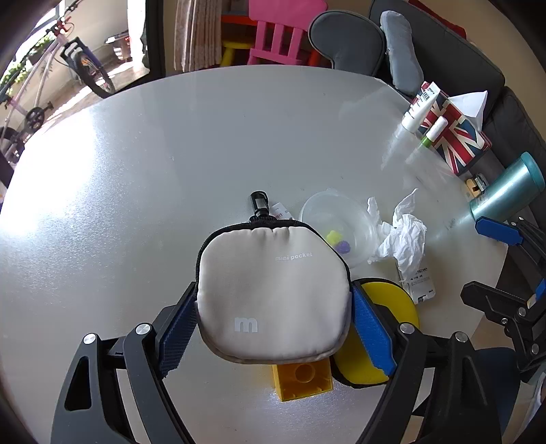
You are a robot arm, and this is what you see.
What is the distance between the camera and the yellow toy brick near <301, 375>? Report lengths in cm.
About 9.8 cm.
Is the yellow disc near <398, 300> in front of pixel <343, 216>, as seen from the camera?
Yes.
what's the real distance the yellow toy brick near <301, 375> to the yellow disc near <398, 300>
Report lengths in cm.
About 8.0 cm.
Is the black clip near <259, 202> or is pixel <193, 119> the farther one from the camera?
Pixel <193, 119>.
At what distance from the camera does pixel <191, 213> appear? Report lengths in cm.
About 15.4 cm.
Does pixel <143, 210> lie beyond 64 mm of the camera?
Yes.
